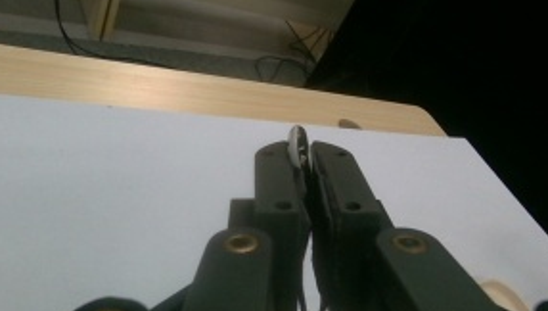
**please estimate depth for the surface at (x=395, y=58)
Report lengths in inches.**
Roughly 61.5 inches.

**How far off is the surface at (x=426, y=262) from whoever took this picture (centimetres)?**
Approximately 6.7 centimetres.

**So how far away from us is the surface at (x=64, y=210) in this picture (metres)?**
I'd say 0.298 metres.

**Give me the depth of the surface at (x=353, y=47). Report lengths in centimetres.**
Estimated at 157.1 centimetres.

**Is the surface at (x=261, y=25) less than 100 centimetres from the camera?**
no

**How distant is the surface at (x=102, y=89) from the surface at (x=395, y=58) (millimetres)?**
Estimated: 1331 millimetres.

